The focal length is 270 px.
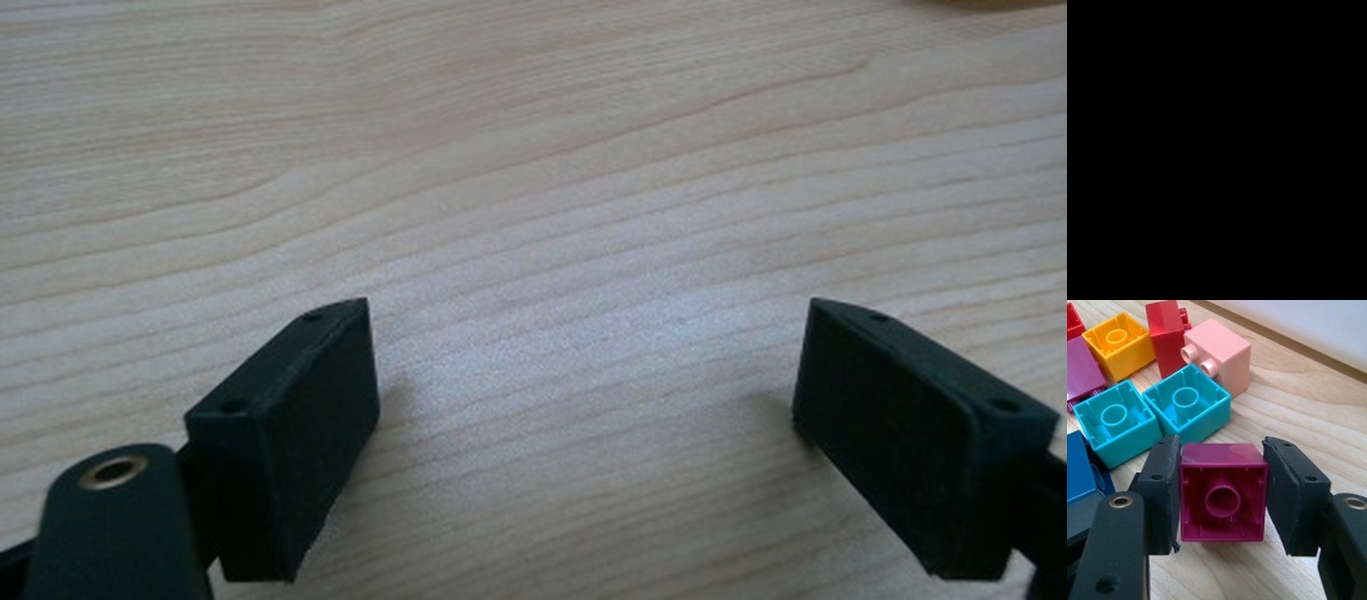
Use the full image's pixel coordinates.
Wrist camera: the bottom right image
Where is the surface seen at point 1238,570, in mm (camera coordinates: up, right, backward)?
(-49, 9, -110)

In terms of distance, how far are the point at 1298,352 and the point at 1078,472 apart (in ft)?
0.481

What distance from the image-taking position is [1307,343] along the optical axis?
0.534ft

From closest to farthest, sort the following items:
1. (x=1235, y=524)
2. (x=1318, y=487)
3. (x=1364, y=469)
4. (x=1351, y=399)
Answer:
(x=1318, y=487), (x=1235, y=524), (x=1364, y=469), (x=1351, y=399)

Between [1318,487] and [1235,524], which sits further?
[1235,524]

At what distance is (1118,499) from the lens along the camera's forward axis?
0.069 m

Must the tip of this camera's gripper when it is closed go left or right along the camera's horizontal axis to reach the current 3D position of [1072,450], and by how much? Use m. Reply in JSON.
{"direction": "left", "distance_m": 0.060}

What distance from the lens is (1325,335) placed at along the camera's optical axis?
0.491ft

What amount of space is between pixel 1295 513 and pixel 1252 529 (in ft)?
0.076

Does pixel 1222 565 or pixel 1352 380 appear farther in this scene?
pixel 1352 380

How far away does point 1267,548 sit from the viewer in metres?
0.115

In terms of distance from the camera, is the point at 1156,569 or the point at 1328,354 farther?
the point at 1328,354

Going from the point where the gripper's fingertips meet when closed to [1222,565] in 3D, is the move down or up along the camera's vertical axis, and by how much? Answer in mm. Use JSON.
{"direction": "down", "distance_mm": 41}

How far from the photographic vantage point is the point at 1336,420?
0.483 ft

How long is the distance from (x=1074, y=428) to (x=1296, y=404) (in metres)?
0.127

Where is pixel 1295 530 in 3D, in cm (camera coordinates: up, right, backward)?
(-2.2, 2.1, -7.5)

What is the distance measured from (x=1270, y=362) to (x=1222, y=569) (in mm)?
124

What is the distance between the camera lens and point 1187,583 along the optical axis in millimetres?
109

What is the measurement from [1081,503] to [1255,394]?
108 mm

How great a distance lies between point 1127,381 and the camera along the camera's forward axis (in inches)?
5.29

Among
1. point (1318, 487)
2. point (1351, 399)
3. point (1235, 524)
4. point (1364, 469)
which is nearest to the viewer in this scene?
point (1318, 487)

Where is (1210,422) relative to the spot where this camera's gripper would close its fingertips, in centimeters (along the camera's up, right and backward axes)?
(2.0, -0.5, -2.0)

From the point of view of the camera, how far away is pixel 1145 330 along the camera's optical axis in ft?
0.517

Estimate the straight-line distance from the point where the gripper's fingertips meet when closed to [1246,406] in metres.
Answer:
0.054

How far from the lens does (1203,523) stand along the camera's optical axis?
0.314 feet

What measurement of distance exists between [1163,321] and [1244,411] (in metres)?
0.067

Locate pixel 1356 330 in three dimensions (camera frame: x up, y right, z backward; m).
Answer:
(0.059, 0.068, -0.137)
